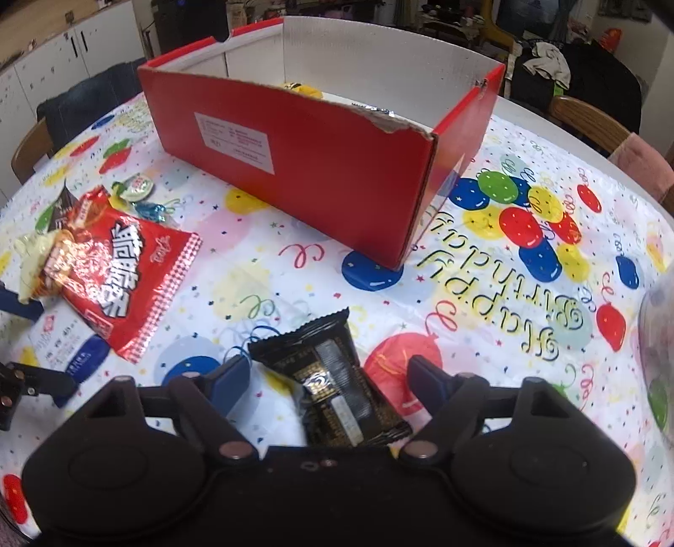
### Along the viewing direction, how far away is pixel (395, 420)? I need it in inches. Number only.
6

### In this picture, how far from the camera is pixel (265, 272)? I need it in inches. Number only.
8

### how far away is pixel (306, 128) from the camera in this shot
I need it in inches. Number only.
6

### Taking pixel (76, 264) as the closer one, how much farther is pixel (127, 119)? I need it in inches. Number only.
8

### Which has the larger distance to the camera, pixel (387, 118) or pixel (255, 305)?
pixel (255, 305)

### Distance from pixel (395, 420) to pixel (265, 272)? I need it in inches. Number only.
5

